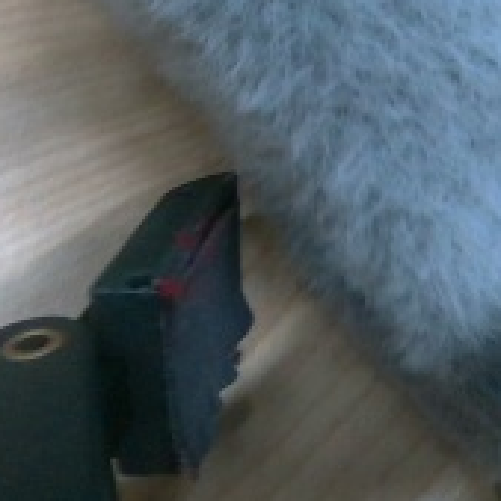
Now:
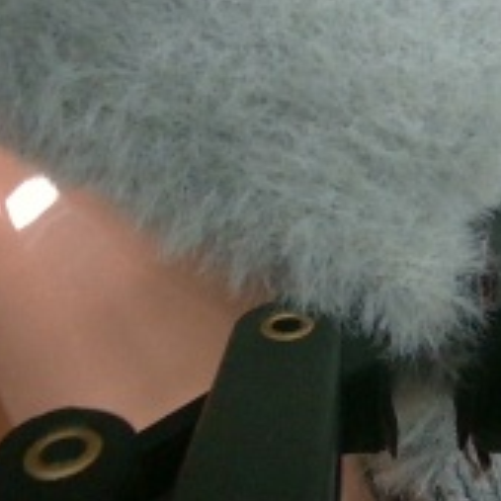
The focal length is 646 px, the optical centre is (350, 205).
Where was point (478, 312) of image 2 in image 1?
moved
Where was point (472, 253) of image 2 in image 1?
moved
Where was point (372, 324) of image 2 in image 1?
moved
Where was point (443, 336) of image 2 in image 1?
moved
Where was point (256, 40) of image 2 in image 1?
moved
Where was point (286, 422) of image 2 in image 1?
on the gripper
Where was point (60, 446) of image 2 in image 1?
on the gripper
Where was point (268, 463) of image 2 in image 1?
on the gripper
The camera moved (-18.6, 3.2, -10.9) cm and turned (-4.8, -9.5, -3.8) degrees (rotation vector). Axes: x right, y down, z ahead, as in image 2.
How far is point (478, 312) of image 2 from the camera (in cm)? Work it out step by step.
Same point in image 1: it moved, so can't triangulate
Depth ≈ 7.1 cm
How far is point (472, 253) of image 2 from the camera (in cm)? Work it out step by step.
Same point in image 1: it moved, so can't triangulate
Depth ≈ 7.6 cm
